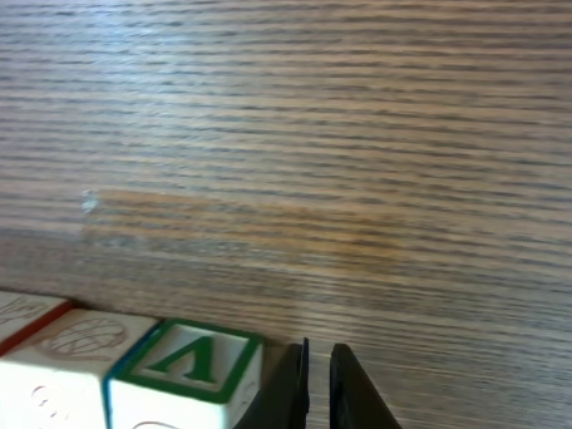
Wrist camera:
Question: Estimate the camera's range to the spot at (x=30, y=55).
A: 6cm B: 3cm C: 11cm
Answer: C

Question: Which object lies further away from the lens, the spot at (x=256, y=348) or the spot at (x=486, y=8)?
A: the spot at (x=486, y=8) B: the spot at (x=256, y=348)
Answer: B

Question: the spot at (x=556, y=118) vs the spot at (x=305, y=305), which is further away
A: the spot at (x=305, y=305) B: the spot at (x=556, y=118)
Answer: A

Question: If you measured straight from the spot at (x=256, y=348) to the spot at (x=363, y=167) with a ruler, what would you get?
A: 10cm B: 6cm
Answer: B

